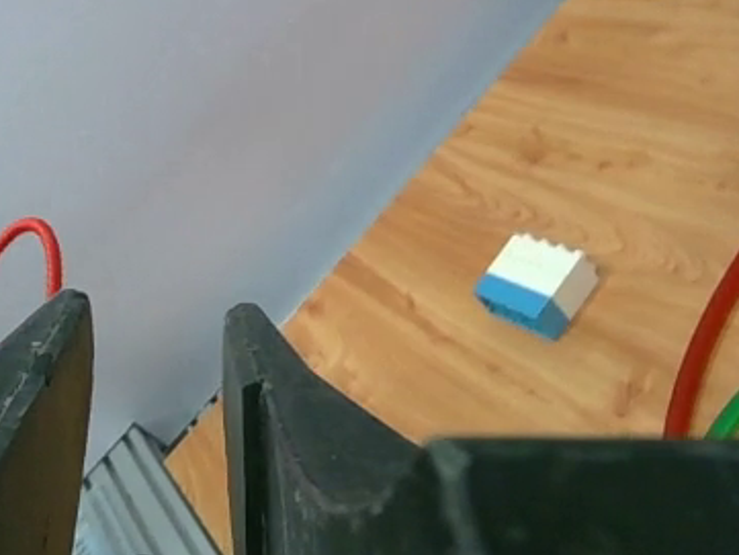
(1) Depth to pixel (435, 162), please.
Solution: The depth is 86.5 centimetres.
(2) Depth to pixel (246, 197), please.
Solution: The depth is 85.2 centimetres.
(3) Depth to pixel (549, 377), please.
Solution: The depth is 65.8 centimetres.
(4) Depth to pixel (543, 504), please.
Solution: The depth is 3.6 centimetres.
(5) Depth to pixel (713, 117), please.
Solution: The depth is 71.4 centimetres.
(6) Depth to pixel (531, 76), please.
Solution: The depth is 85.8 centimetres.
